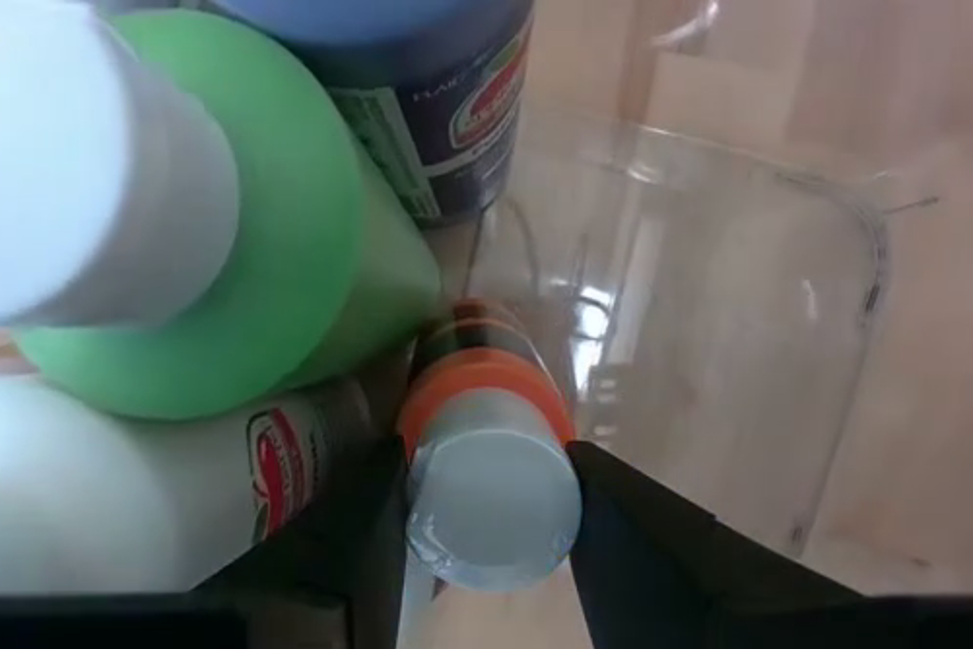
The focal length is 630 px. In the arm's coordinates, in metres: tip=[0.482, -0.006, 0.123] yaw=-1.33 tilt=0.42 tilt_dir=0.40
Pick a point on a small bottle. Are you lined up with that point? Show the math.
Small bottle: at (484, 416)
Spot straight below the gripper: (485, 465)
Offset right in the picture ≈ 0.000 m
Offset up in the picture ≈ 0.008 m
Picture right, in the arm's axes = (cos(yaw), sin(yaw)) = (cos(-1.33), sin(-1.33)) = (0.238, -0.971)
Picture up, in the arm's axes = (-sin(yaw), cos(yaw)) = (0.971, 0.238)
Move = offset right · picture right + offset up · picture up = 0.000 · (0.238, -0.971) + 0.008 · (0.971, 0.238) = (0.008, 0.002) m
New position = tip + move = (0.482, -0.006) + (0.008, 0.002) = (0.490, -0.004) m
Length of the move = √(0.008² + 0.002²) = 0.008 m
Lined up (within 0.02 m)? 0.008 < 0.02, so yes
